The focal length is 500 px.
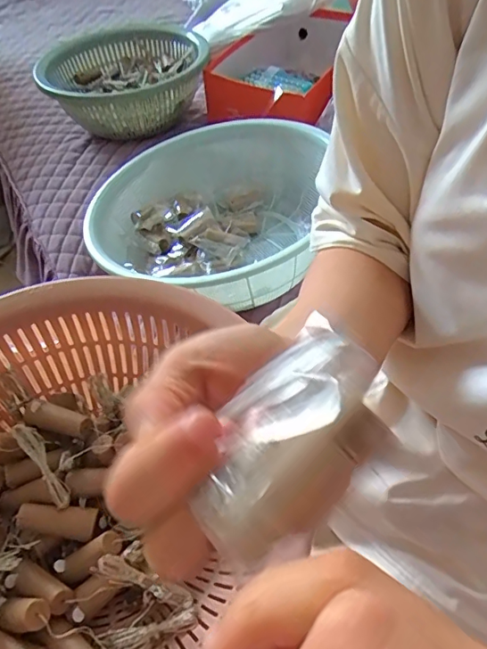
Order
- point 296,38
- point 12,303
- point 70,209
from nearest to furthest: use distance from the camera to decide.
point 12,303 → point 70,209 → point 296,38

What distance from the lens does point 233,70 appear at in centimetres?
85.5

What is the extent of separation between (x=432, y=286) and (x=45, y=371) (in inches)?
11.52

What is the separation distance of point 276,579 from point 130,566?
0.232 meters

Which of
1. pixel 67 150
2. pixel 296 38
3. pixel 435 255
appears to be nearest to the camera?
pixel 435 255

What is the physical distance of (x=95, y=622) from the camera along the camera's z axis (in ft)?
1.066

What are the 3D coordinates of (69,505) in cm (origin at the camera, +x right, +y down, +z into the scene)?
(-11.6, 12.0, 33.5)

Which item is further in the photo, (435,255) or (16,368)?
(16,368)

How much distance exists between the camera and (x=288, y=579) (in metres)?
0.111

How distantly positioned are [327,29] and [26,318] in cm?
89.2

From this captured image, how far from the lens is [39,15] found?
1.267m

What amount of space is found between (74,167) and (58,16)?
2.121 ft

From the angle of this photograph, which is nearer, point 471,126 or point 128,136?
point 471,126

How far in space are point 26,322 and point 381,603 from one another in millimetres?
335

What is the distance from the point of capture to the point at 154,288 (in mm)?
372

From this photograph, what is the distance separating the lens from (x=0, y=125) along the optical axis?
0.968 m

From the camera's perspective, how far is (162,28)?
1.173 meters

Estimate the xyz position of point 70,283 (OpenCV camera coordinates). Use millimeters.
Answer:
(-127, -30, 368)

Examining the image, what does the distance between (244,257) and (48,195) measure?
36.4 cm

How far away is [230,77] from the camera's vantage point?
2.766 ft

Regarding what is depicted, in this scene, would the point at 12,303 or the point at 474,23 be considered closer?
the point at 474,23

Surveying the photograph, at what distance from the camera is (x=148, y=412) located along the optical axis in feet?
0.491

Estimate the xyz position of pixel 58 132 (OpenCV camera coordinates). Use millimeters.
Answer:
(-330, -343, 897)
